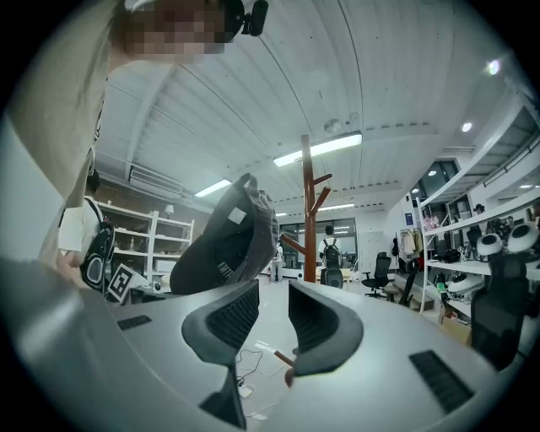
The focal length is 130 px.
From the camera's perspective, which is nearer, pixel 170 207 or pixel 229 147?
pixel 229 147

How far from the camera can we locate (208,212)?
420.5cm

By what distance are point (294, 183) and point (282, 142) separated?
131.1 centimetres

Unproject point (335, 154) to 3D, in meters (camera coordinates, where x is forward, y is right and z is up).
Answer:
(1.964, 1.064, 1.092)

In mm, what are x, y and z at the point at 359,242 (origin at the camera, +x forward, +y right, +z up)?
(4045, 3045, -912)

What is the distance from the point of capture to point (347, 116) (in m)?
1.222

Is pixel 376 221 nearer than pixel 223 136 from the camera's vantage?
No

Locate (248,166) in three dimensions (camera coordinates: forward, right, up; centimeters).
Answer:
(239.4, -51.4, 100.6)

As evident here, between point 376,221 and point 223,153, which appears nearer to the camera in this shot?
point 223,153

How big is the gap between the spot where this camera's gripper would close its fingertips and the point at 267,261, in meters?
0.099

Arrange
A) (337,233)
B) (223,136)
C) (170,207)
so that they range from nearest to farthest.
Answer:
(223,136), (170,207), (337,233)

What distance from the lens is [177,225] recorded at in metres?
3.256

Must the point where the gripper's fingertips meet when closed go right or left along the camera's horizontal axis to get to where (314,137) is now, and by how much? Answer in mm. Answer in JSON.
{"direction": "right", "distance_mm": 593}

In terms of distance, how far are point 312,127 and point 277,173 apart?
126.1cm

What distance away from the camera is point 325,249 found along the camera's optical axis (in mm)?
2219

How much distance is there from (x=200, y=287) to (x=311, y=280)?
0.259 meters

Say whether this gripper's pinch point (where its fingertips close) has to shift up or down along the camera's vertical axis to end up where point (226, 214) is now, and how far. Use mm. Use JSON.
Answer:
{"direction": "up", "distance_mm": 58}

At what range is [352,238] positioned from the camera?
4621 millimetres

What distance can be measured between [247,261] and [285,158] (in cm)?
169.8

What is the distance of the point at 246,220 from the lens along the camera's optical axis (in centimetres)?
25.4

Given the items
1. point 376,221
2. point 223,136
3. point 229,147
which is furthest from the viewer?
point 376,221

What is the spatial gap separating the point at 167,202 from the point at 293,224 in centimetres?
476.4

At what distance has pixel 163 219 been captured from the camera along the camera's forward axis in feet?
8.273

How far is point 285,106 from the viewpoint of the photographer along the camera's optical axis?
1.217 meters

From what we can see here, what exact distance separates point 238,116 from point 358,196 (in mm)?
3426

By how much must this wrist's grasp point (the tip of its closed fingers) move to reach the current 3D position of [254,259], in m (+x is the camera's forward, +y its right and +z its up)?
(0.071, -0.022, -0.008)

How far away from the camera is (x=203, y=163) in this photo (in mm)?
2226
